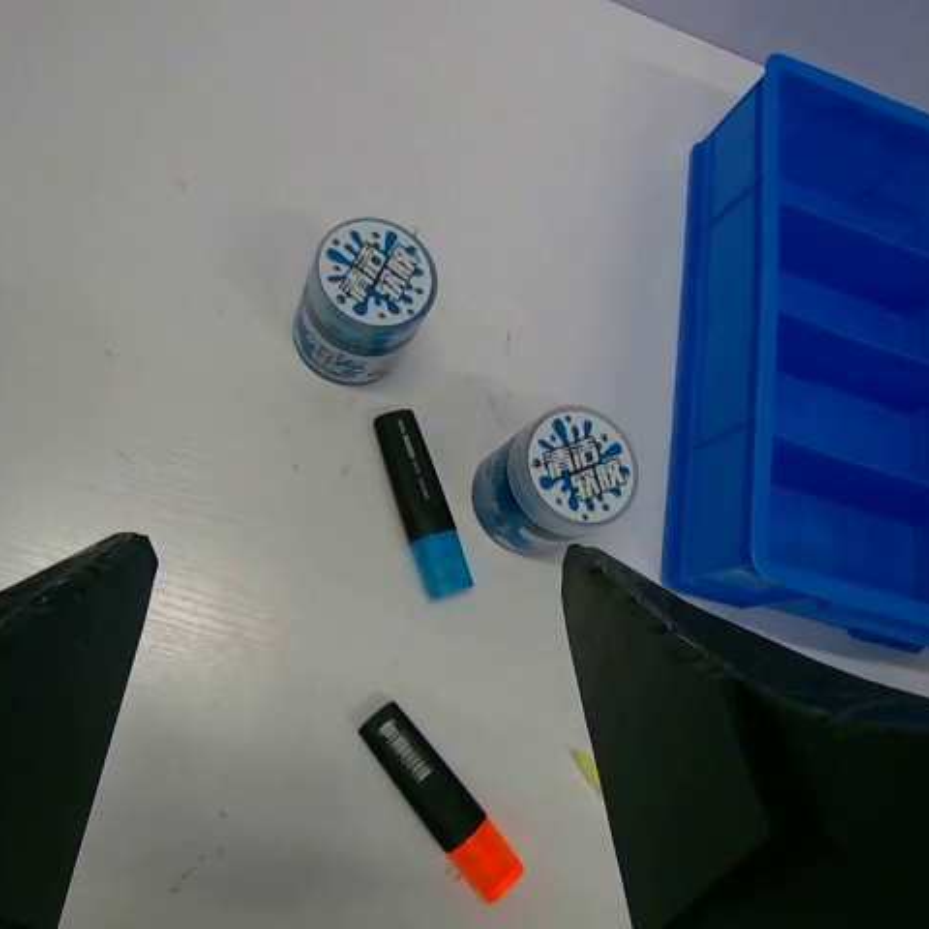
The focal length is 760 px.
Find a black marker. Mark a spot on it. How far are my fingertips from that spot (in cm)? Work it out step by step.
Where the fingertips would meet: pixel (352, 556), depth ≈ 14.9 cm
Black marker: pixel (442, 802), depth ≈ 36.7 cm
Forward = object depth − fingertip depth = 36.7 − 14.9 = 21.8 cm
Right of the fingertips ≈ 3.5 cm
Down from the fingertips ≈ 14.4 cm
Distance = √(forward² + right² + down²) = √(21.8² + 3.5² + 14.4²) = 26.4 cm
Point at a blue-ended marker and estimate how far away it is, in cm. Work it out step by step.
Pixel: (407, 459)
Edges: (392, 413), (452, 593)
Size in pixels = √((452 − 392)² + (593 − 413)²) = 190 px
Real size ≈ 10.3 cm
Depth = focal length × real size ÷ size in pixels = 760 × 10.3 ÷ 190 = 41.2 cm
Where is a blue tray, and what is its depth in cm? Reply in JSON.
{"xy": [837, 484], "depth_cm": 46.7}
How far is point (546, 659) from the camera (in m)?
0.417
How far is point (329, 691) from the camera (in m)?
0.384
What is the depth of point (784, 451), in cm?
43.9
